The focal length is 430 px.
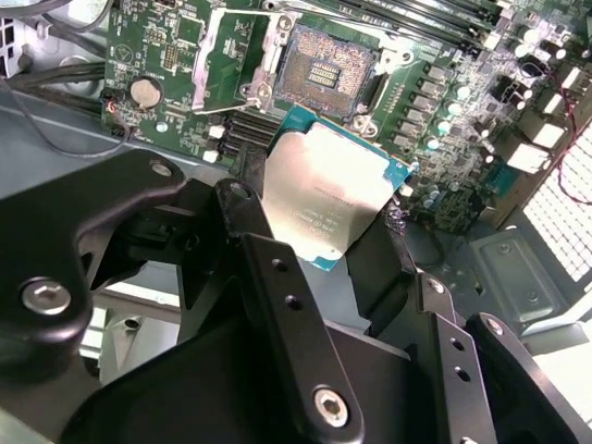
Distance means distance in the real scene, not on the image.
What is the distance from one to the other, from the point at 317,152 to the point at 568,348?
189 mm

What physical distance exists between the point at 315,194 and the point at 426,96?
0.190m

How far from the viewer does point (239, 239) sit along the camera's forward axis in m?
0.092

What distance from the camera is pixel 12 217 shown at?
0.234 feet

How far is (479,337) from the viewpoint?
0.109m

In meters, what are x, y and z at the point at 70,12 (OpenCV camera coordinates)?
(-0.151, -0.141, 0.282)

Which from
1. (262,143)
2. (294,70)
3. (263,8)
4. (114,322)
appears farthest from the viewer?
(114,322)

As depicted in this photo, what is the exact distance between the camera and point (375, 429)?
0.072 m

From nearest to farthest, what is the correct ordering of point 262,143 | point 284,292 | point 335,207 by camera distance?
point 284,292
point 335,207
point 262,143

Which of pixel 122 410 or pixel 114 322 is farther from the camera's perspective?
pixel 114 322

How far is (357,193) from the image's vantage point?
14.3 cm

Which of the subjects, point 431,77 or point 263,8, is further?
point 431,77

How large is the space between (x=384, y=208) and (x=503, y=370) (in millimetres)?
64

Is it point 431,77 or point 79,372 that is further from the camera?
point 431,77

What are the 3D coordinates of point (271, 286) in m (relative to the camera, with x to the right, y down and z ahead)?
(-0.005, 0.012, 0.080)

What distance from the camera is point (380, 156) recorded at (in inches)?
5.49

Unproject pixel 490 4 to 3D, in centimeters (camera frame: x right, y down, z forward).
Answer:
(11.8, -13.2, 26.3)

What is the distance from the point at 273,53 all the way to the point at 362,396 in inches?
9.64

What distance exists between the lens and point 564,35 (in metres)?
0.276

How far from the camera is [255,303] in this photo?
0.079 m

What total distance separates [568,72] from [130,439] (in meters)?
0.323

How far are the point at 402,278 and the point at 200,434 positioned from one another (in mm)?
79

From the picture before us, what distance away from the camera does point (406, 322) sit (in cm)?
10.9
